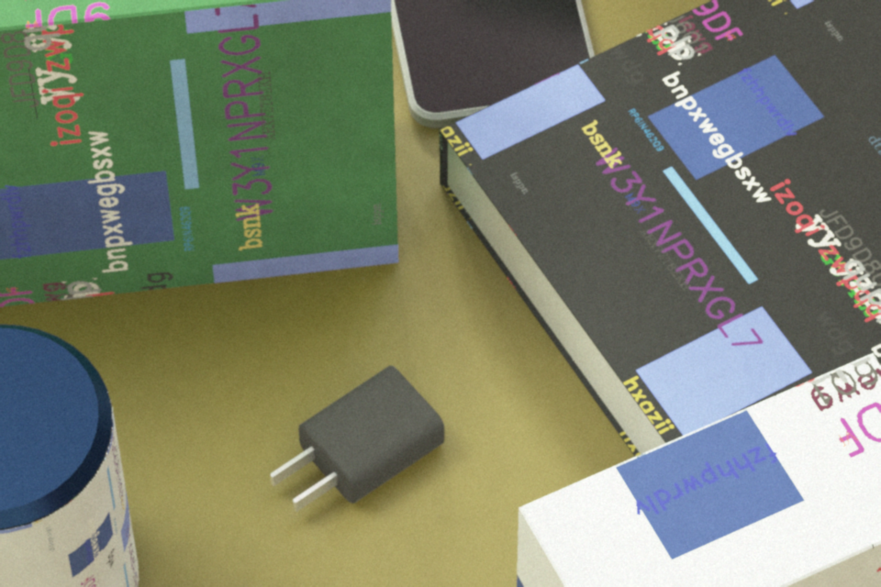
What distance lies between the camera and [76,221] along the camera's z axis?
1169mm

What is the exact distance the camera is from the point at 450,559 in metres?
1.15

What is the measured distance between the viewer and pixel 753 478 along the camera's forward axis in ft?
3.55

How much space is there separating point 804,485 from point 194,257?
24.3 centimetres

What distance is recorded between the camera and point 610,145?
47.34 inches

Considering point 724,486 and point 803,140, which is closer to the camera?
point 724,486

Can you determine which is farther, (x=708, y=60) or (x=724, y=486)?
(x=708, y=60)

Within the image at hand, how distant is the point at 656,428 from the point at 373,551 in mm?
104

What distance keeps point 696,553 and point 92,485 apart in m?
0.19

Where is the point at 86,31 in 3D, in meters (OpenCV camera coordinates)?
(-0.112, -0.083, 1.084)

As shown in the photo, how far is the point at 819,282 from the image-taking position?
117.0 cm

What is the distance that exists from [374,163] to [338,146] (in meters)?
0.02

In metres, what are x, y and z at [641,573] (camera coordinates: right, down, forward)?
(0.062, 0.087, 1.063)

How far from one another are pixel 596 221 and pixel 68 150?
0.18 metres

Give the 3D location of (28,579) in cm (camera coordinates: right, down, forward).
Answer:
(-12.8, 8.9, 106.5)

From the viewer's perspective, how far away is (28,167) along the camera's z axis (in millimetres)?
1140

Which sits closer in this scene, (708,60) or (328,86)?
(328,86)

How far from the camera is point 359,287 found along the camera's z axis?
1211 mm

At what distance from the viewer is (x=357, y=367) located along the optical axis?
3.913 feet

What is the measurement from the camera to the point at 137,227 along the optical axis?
3.862 feet

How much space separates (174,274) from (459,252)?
0.10m
